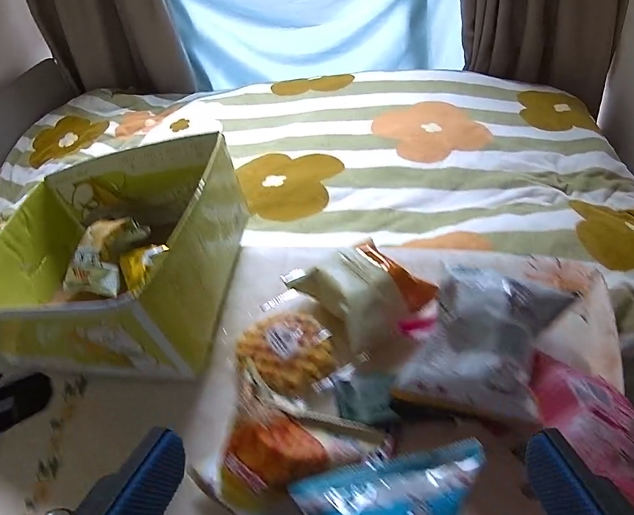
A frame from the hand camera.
Input: does pixel column 225, row 33 exceed 59 centimeters in distance from the camera
[A] No [B] Yes
Output: B
Input: does pixel column 13, row 357 exceed 71 centimeters in distance from the camera
[A] No [B] Yes
Output: A
Input: does pixel column 188, row 309 exceed 60 centimeters in distance from the camera
[A] No [B] Yes
Output: A
Input: does pixel column 219, row 483 exceed 10 centimeters in distance from the camera
[A] Yes [B] No
Output: A
Input: does pixel column 547, row 205 exceed 41 centimeters in distance from the camera
[A] Yes [B] No
Output: A
